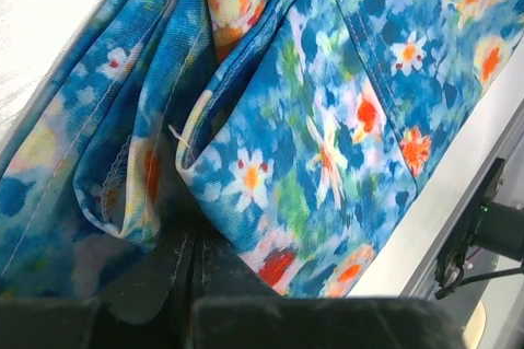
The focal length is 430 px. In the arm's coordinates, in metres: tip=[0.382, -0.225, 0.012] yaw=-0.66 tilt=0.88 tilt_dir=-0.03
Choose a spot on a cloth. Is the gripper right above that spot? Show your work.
Cloth: at (282, 67)
Spot straight below the gripper: (197, 221)
Error right in the picture ≈ 0.020 m
Error up in the picture ≈ 0.052 m
Picture right, in the arm's axes = (cos(yaw), sin(yaw)) = (cos(-0.66), sin(-0.66)) = (0.790, -0.613)
Picture up, in the arm's axes = (-sin(yaw), cos(yaw)) = (0.613, 0.790)
Move = error right * picture right + error up * picture up = 0.020 * (0.790, -0.613) + 0.052 * (0.613, 0.790) = (0.048, 0.029) m
Target = tip + move = (0.382, -0.225) + (0.048, 0.029) = (0.430, -0.196) m
Distance to move = sqrt(0.048^2 + 0.029^2) = 0.056 m
Lined up (within 0.02 m)? 0.056 >= 0.02, so no
